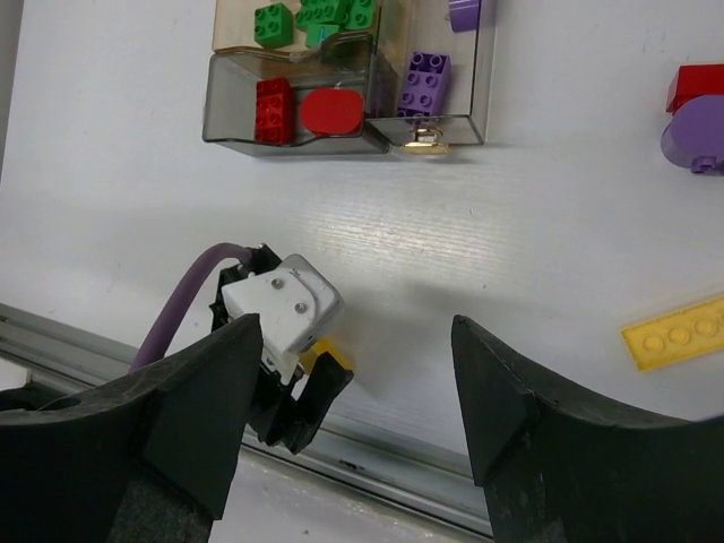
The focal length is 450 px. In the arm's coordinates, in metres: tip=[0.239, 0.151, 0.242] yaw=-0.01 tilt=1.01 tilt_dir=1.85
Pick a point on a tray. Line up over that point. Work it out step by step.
Tray: pixel (341, 140)
Spot straight below the gripper: (486, 312)
Gap right in the picture ≈ -0.108 m
Gap up in the picture ≈ 0.142 m
Picture right, in the arm's axes = (cos(yaw), sin(yaw)) = (cos(-0.01), sin(-0.01)) = (1.000, -0.010)
Picture up, in the arm's axes = (-sin(yaw), cos(yaw)) = (0.010, 1.000)
Move = gap right * picture right + gap up * picture up = -0.108 * (1.000, -0.010) + 0.142 * (0.010, 1.000) = (-0.107, 0.143) m
Goal = tip + move = (0.239, 0.151) + (-0.107, 0.143) = (0.132, 0.294) m
Length of the move = sqrt((-0.107)^2 + 0.143^2) = 0.179 m
Lined up before the move (within 0.02 m)? 0.179 >= 0.02, so no
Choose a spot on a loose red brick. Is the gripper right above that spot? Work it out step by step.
Loose red brick: pixel (698, 85)
Spot straight below the gripper: (486, 312)
Gap right in the picture ≈ 0.142 m
Gap up in the picture ≈ 0.143 m
Picture right, in the arm's axes = (cos(yaw), sin(yaw)) = (cos(-0.01), sin(-0.01)) = (1.000, -0.010)
Picture up, in the arm's axes = (-sin(yaw), cos(yaw)) = (0.010, 1.000)
Move = gap right * picture right + gap up * picture up = 0.142 * (1.000, -0.010) + 0.143 * (0.010, 1.000) = (0.143, 0.142) m
Goal = tip + move = (0.239, 0.151) + (0.143, 0.142) = (0.382, 0.293) m
Length of the move = sqrt(0.143^2 + 0.142^2) = 0.202 m
Lined up (within 0.02 m)? 0.202 >= 0.02, so no
